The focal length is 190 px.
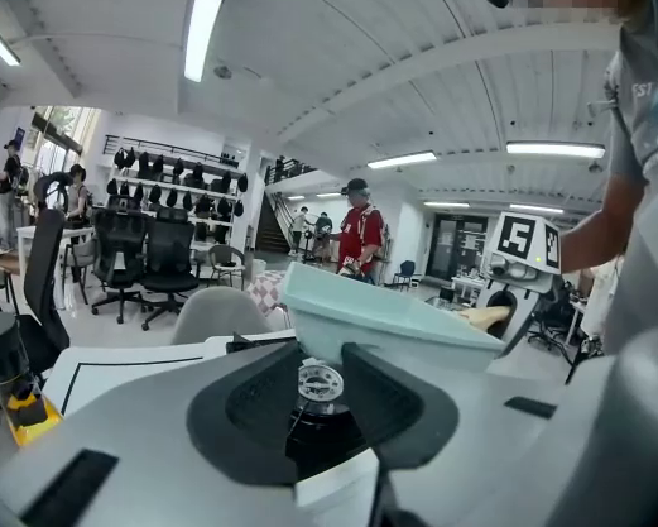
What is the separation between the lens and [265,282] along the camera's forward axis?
1388 mm

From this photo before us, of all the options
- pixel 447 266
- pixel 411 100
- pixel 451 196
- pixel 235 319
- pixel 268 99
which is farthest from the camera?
pixel 447 266

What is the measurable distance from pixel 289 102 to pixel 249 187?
1.579 m

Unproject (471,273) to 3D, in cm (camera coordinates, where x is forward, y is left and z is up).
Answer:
(366.4, -310.8, -24.6)

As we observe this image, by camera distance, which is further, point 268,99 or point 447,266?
point 447,266

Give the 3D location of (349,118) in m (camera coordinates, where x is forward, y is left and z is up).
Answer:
(2.452, -0.329, 2.196)

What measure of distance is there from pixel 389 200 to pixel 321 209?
6.158 feet

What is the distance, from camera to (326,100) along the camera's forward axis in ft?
6.883

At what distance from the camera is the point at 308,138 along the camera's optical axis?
3234 millimetres

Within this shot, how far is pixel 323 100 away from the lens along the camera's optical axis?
2.106 m

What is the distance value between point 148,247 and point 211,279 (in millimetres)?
1285

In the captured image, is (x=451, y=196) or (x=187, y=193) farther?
(x=451, y=196)

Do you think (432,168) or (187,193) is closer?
(187,193)

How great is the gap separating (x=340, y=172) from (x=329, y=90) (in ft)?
7.971

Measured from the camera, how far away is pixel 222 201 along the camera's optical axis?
255.9 cm

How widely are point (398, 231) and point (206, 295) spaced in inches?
190.43

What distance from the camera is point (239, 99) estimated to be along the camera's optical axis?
2087 millimetres

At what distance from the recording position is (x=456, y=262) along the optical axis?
196.97 inches

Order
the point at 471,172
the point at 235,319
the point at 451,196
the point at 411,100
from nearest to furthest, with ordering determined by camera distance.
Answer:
the point at 235,319 < the point at 411,100 < the point at 471,172 < the point at 451,196

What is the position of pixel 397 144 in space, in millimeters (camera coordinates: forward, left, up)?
(2993, -1247, 2117)

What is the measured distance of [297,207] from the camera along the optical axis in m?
5.484

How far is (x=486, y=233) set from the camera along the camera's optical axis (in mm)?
4480

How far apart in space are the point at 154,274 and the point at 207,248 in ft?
3.722
